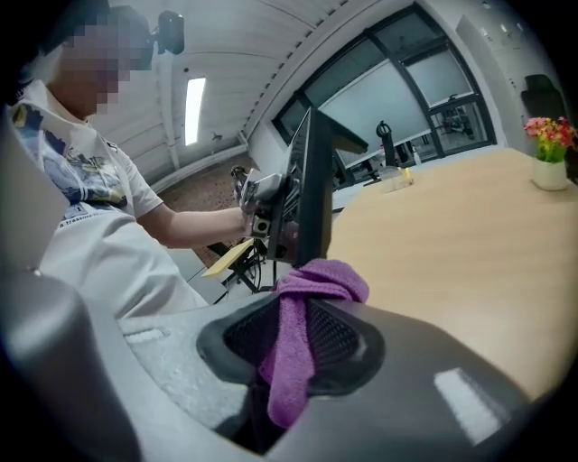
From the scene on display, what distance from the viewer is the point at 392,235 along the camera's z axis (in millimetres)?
349

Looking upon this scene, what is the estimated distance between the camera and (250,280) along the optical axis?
2.281 metres

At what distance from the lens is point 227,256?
151.7 cm

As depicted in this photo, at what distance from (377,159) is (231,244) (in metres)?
3.330

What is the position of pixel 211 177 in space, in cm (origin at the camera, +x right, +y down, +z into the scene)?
(-186.5, -118.5, 277.5)

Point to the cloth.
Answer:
[302, 335]

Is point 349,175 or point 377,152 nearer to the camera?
point 377,152

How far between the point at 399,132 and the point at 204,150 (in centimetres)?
374.6

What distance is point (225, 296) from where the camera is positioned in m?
2.203

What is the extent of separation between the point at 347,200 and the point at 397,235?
7.750 ft

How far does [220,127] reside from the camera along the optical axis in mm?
2207

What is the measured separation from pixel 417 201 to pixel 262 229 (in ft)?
1.759

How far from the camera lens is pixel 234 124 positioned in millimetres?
2406

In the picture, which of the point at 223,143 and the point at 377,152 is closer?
the point at 377,152

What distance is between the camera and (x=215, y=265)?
1.464 m

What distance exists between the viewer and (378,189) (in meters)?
0.697

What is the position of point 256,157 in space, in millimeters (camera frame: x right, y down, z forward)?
(-926, -1841, 3238)

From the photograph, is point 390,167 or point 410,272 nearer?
point 410,272
